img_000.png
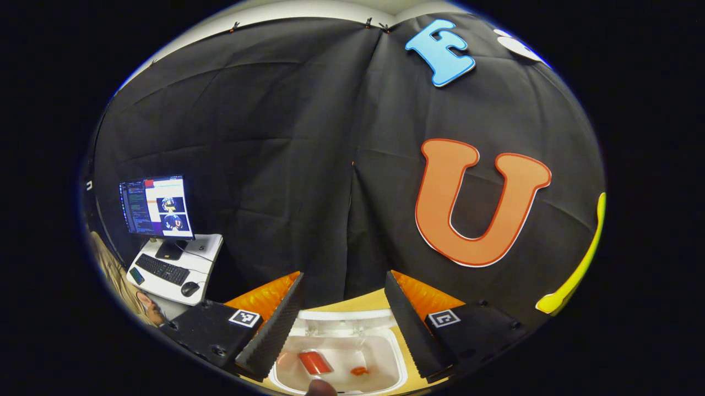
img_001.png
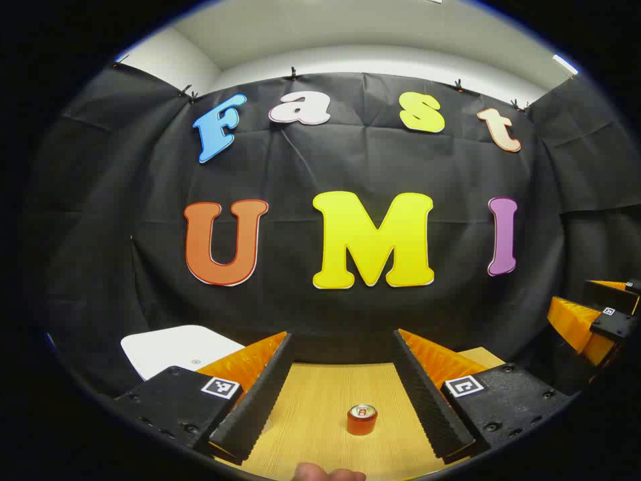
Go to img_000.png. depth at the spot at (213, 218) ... 0.601 m
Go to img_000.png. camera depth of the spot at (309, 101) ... 0.500 m
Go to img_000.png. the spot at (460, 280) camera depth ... 0.327 m
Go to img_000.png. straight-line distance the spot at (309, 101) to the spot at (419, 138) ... 0.392 m
